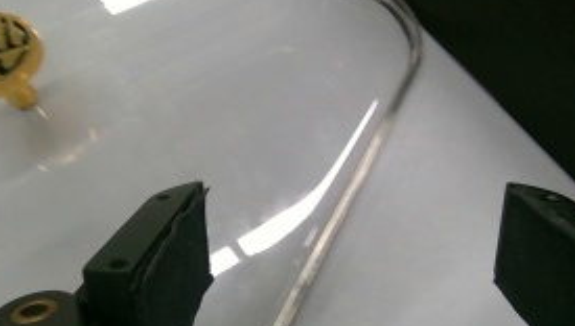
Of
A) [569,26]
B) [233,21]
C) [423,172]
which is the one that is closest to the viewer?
[569,26]

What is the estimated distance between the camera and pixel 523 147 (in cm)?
17.6

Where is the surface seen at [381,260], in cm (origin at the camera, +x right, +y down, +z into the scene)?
(3.3, 3.4, 15.6)

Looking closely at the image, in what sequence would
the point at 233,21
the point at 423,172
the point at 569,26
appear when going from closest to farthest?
the point at 569,26 < the point at 423,172 < the point at 233,21

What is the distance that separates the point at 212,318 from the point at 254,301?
0.015 m

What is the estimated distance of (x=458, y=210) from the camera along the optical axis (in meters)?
0.164

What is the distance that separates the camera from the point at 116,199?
168 millimetres

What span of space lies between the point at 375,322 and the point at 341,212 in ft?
0.133

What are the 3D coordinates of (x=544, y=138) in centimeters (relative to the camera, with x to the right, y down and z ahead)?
(10.0, -0.9, 17.1)

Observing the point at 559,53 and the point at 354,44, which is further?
the point at 354,44

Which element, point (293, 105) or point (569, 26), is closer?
point (569, 26)

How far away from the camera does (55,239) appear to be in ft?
0.529

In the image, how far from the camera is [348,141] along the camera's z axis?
0.178 m

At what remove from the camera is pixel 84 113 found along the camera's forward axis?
185mm

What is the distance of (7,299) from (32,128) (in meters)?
0.066

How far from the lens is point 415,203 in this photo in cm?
16.6

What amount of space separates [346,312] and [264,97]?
0.299ft

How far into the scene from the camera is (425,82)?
191mm

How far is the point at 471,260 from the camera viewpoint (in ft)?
0.510

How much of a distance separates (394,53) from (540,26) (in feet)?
0.203

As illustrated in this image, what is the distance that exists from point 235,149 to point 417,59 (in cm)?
8.8

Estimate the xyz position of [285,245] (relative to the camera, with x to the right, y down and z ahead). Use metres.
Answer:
(0.000, 0.029, 0.159)
